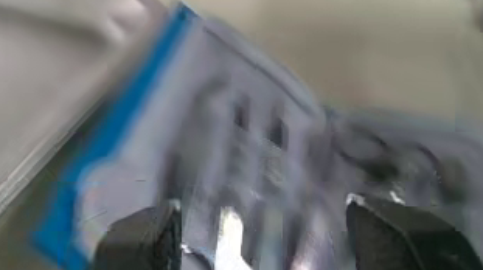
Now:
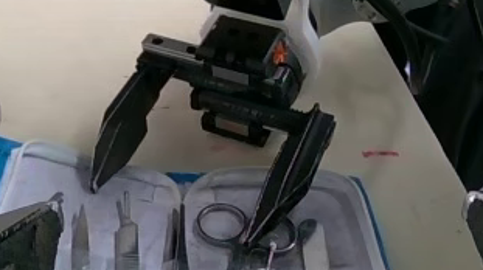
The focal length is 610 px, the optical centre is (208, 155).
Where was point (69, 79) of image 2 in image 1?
[227, 11]
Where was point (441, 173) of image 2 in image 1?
out of view
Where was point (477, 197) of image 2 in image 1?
on the gripper
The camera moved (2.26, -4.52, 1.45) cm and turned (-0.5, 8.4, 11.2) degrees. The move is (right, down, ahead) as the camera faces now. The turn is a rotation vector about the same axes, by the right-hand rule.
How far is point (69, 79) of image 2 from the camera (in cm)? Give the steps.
Same point in image 1: (227, 11)
Lens distortion: small
Corrected for the turn = (227, 11) rotated by (0.5, -8.4, -11.2) degrees = (108, 12)
Shift in y = 12 - 79 = -67 px
Pixels from centre = 12 - 155 = -143 px
Depth = (focal length × move down - pixels from centre × move ahead) / shift = (610 × (-4.52) - (-143) × 1.45) / (-67) = (-2757.2 - (-207.35)) / (-67) = -2549.85 / (-67) = 38.1 cm
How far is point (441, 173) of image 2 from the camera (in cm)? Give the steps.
Same point in image 1: out of view, so can't triangulate
Depth by eye ≈ 31.2 cm
